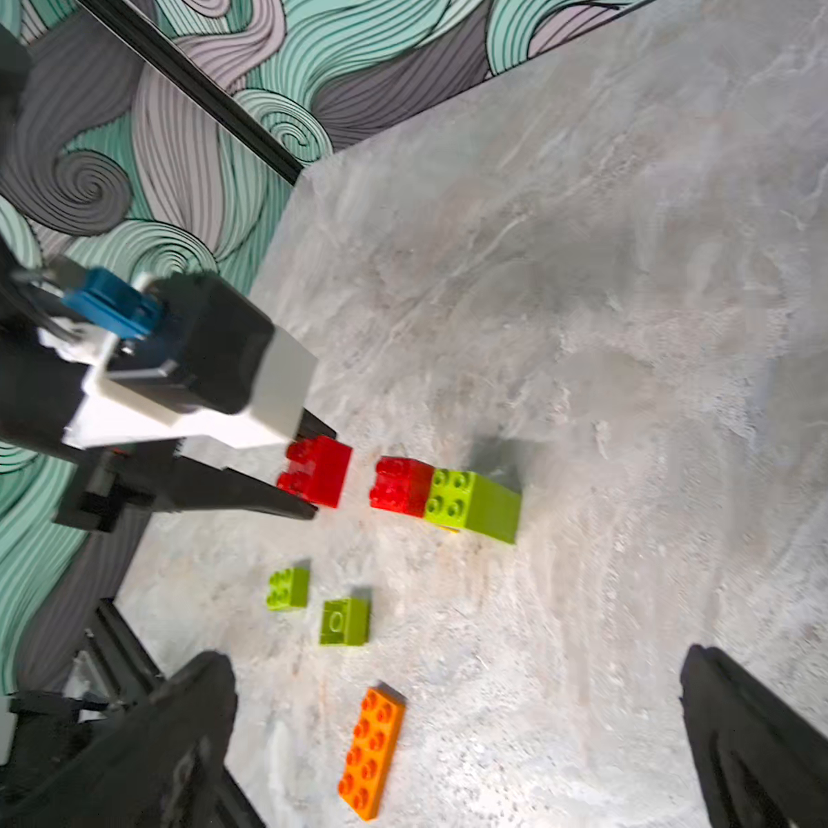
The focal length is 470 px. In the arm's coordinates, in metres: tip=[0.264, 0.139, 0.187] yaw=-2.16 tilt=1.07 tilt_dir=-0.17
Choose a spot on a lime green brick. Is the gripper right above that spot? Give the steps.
Lime green brick: at (286, 596)
Where the gripper would land: (677, 668)
Offset right in the image ≈ -0.302 m
Offset up in the image ≈ 0.046 m
Image right, in the arm's axes = (cos(yaw), sin(yaw)) = (cos(-2.16), sin(-2.16)) = (-0.556, -0.831)
Image up, in the arm's axes = (-sin(yaw), cos(yaw)) = (0.831, -0.556)
Move = offset right × image right + offset up × image up = -0.302 × (-0.556, -0.831) + 0.046 × (0.831, -0.556) = (0.206, 0.225) m
New position = tip + move = (0.264, 0.139) + (0.206, 0.225) = (0.470, 0.364) m
Length of the move = √(0.206² + 0.225²) = 0.305 m
Lined up (within 0.02 m)? 0.305 ≥ 0.02, so no
